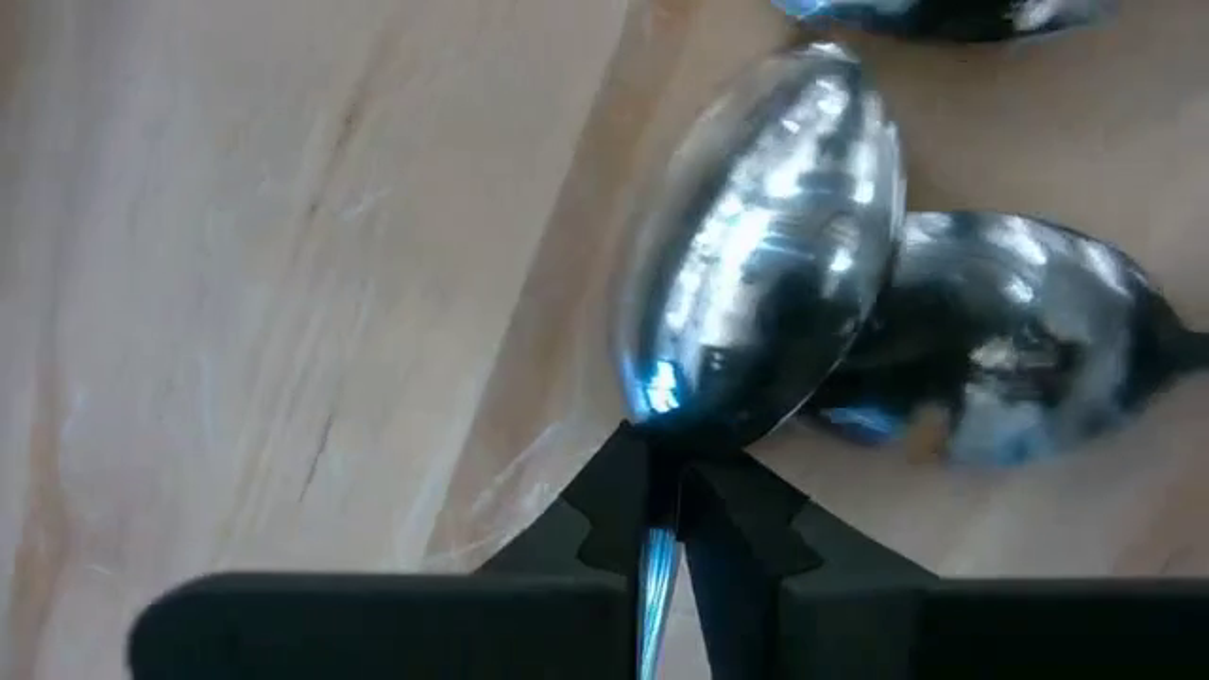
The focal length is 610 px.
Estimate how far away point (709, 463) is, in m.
0.088
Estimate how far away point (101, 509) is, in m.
0.134
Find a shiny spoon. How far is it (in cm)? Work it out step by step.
Position in the image: (762, 244)
Endpoints: (648, 431), (867, 80)
Span in pixels = √((867 − 648)² + (431 − 80)²) = 414 px
Real span ≈ 5.6 cm
Distance = focal length × real span / span in pixels = 610 × 5.6 / 414 = 8.3 cm
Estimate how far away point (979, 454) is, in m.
0.091
